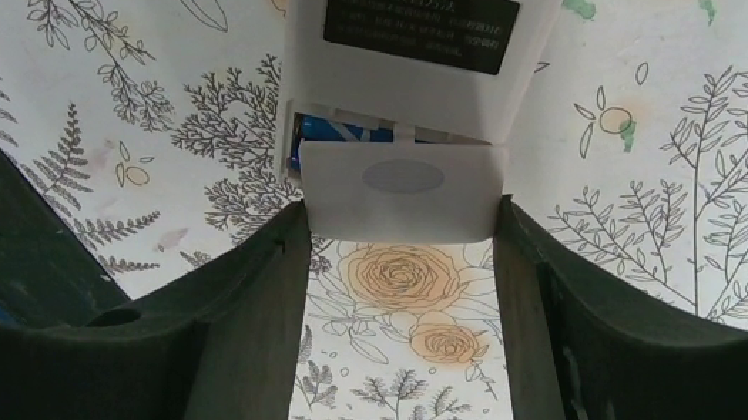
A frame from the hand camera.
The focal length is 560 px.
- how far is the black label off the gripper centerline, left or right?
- Probably 0.4 cm to the left.
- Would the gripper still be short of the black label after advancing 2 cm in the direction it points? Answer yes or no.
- No
